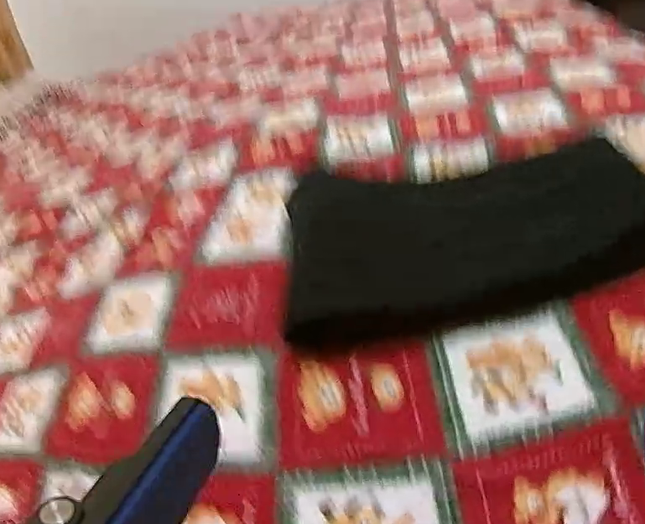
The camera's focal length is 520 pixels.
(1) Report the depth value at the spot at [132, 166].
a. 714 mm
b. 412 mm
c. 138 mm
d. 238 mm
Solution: a. 714 mm
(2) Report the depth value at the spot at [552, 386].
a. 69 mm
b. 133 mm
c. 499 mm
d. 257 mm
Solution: d. 257 mm
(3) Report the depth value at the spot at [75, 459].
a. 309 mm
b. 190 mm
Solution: a. 309 mm
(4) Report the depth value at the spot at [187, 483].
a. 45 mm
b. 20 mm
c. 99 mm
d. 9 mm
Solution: c. 99 mm
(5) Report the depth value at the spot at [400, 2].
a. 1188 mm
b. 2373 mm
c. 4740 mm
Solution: a. 1188 mm
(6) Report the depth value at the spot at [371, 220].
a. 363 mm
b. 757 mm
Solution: a. 363 mm
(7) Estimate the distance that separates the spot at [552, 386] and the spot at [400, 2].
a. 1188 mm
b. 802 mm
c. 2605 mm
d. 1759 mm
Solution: a. 1188 mm
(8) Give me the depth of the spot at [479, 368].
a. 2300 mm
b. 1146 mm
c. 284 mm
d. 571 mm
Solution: c. 284 mm
